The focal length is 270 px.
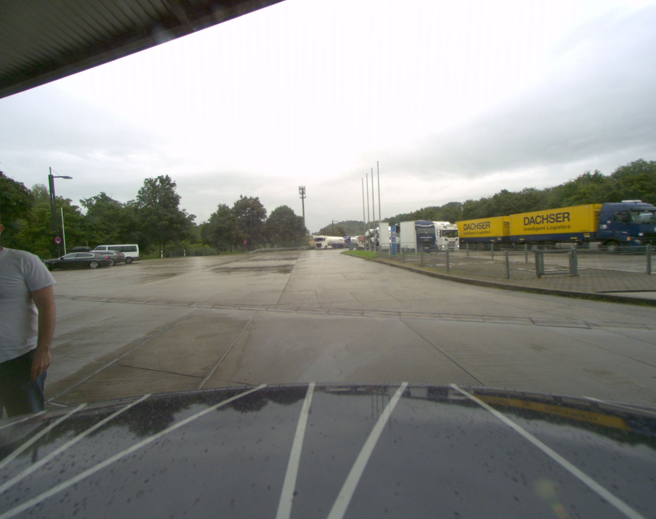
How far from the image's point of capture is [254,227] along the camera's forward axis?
56.9 meters

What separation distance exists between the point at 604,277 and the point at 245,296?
11.6 metres

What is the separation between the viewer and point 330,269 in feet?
55.4

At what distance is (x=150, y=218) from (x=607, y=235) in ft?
163

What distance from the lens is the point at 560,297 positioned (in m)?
7.30

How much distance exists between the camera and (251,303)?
7.64 meters

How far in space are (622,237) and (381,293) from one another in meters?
23.3

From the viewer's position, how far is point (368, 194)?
33.9 metres

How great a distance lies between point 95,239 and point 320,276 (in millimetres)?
37774

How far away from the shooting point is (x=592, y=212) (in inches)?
899

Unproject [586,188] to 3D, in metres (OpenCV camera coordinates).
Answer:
(34.70, -9.60, 38.83)

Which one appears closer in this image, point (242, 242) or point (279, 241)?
point (242, 242)

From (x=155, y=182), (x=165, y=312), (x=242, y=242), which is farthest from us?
(x=242, y=242)

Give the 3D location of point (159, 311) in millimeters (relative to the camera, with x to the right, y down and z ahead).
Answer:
(-4521, 1364, 7099)

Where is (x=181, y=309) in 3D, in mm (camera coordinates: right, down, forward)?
(-3926, 1328, 7120)

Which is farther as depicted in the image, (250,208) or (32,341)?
(250,208)

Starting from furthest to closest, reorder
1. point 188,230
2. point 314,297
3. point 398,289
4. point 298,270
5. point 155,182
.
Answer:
point 188,230
point 155,182
point 298,270
point 398,289
point 314,297

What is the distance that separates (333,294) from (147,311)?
5248 mm

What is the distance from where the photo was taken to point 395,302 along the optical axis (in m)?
7.55

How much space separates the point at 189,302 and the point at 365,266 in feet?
39.5

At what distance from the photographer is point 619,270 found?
9.40 metres

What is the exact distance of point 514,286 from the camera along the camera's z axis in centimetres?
875

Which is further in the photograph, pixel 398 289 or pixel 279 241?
pixel 279 241
